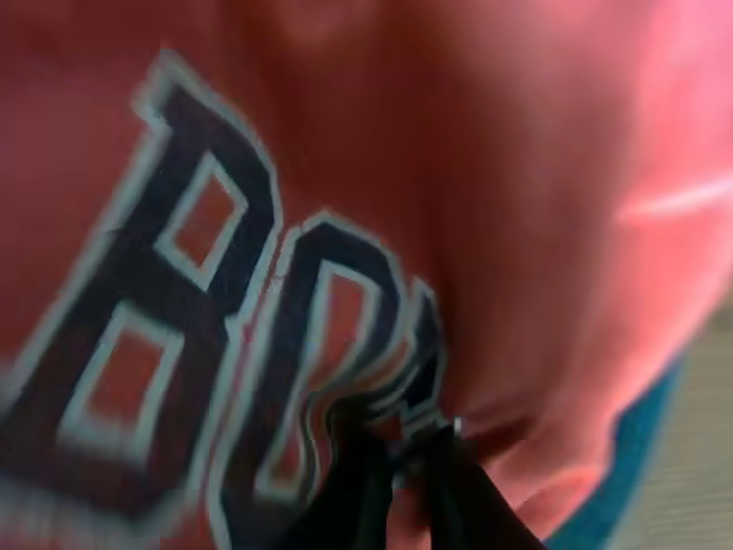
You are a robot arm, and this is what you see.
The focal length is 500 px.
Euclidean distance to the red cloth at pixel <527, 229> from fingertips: 104 mm
